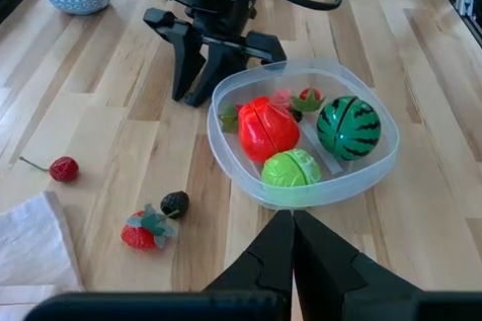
In normalised coordinates running from -1 at the right edge to +1 at the left edge, is the striped melon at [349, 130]'s horizontal coordinate negative or positive?
Answer:
Negative
If the arm must stay on the far side of the striped melon from the blackberry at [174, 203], which side of the striped melon should it be on, left or right?
Answer:
Right
Camera's-eye view: which sideways move, right or left, would carry the gripper clear of the blackberry?
Answer:
Right
